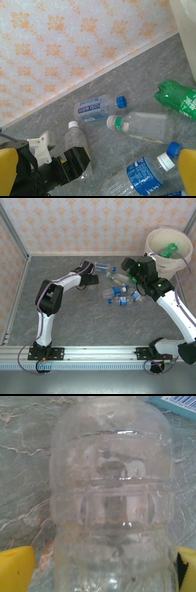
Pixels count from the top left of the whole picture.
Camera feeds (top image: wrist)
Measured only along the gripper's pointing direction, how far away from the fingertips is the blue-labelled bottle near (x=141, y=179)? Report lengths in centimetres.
13.5
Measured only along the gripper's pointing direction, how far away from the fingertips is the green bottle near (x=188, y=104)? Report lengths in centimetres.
21.5
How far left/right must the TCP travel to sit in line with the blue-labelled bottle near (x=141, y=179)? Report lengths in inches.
3.3 right
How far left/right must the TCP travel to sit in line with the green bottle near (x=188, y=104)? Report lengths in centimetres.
18.4 right
